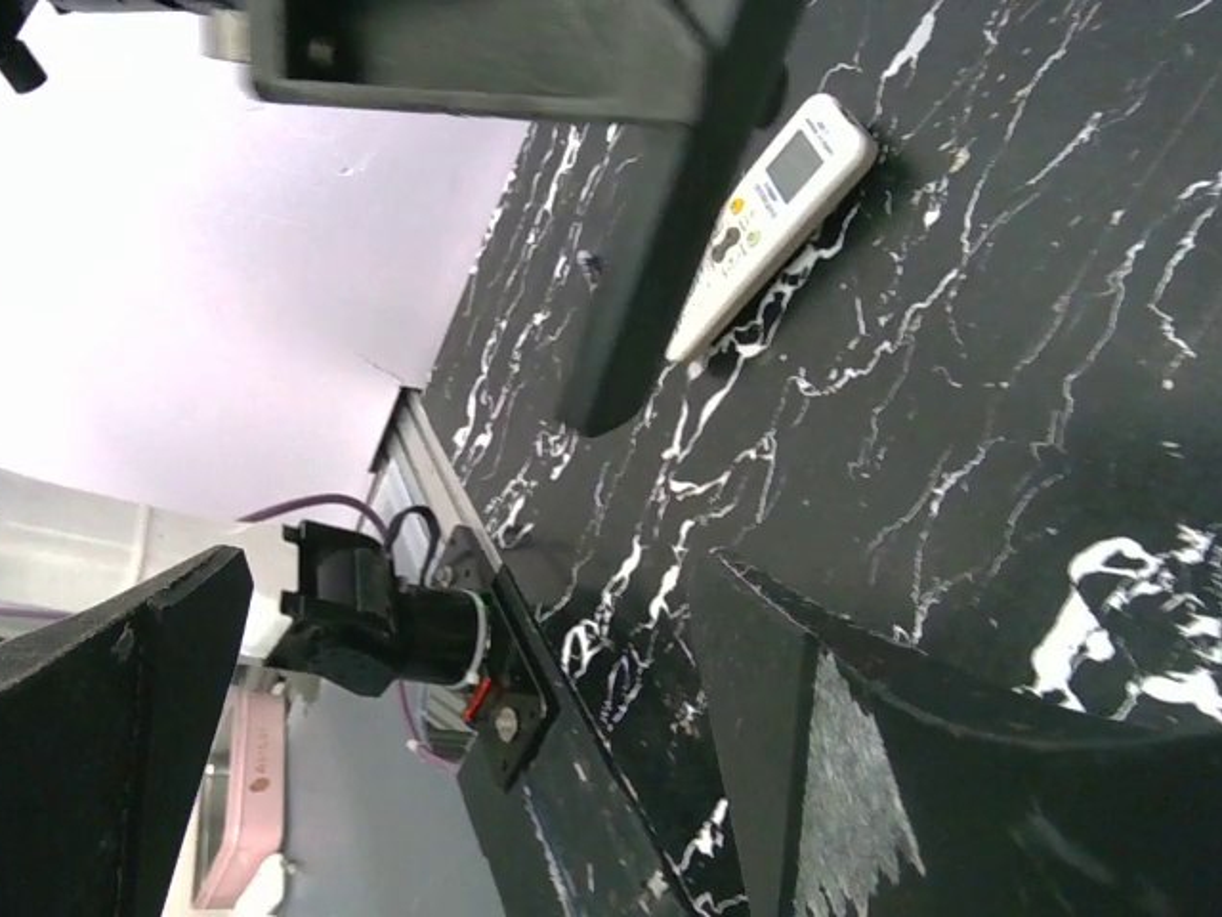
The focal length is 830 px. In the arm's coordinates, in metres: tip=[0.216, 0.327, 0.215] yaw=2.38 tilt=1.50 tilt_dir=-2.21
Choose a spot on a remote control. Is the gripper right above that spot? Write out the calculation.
Remote control: at (812, 167)
Spot straight below the gripper: (1085, 705)
Error right in the picture ≈ -0.012 m
Error up in the picture ≈ 0.227 m
Picture right, in the arm's axes = (cos(yaw), sin(yaw)) = (cos(2.38), sin(2.38)) = (-0.724, 0.690)
Picture up, in the arm's axes = (-sin(yaw), cos(yaw)) = (-0.690, -0.724)
Move = error right × picture right + error up × picture up = -0.012 × (-0.724, 0.690) + 0.227 × (-0.690, -0.724) = (-0.148, -0.173) m
New position = tip + move = (0.216, 0.327) + (-0.148, -0.173) = (0.068, 0.154) m
Distance to move = √((-0.148)² + (-0.173)²) = 0.228 m
Lined up (within 0.02 m)? 0.228 ≥ 0.02, so no
